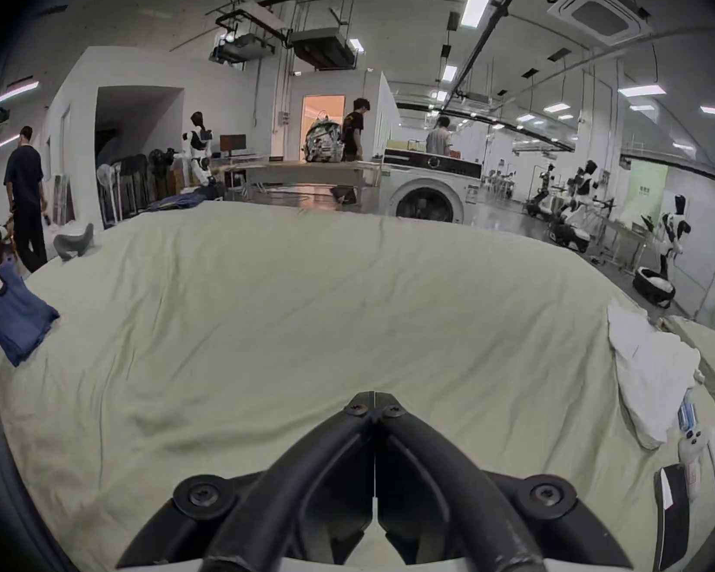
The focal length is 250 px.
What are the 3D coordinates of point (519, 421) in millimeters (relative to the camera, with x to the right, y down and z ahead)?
(178, 152, 208)

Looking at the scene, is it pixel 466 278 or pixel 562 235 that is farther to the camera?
pixel 562 235

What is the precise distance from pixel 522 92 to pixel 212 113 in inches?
341.99

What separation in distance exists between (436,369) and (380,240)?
43.2 centimetres

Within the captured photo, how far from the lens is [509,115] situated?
5.49 meters

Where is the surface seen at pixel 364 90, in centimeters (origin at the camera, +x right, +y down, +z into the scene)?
(7.7, -484.8, 486.9)

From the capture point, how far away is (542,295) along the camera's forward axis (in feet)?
1.43

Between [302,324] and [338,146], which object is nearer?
[302,324]

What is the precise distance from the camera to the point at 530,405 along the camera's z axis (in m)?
0.22

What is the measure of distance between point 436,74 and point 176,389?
29.614ft

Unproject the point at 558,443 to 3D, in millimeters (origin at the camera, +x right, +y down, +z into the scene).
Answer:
(217, 176, 172)

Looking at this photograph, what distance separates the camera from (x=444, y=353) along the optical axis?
11.97 inches

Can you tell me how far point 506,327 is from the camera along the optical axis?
348 mm

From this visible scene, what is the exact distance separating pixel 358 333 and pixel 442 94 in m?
8.67

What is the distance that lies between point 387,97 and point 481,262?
7.44m

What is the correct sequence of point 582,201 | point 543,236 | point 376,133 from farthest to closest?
point 376,133, point 543,236, point 582,201

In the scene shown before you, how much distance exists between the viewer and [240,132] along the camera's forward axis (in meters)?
4.87

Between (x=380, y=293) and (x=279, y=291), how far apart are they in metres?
0.17

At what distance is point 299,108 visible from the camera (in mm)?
5322

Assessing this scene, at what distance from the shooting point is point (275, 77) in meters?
4.36

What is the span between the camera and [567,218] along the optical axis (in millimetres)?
2967

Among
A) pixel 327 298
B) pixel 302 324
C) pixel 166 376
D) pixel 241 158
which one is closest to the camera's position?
pixel 166 376

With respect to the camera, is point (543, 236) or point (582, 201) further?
point (543, 236)
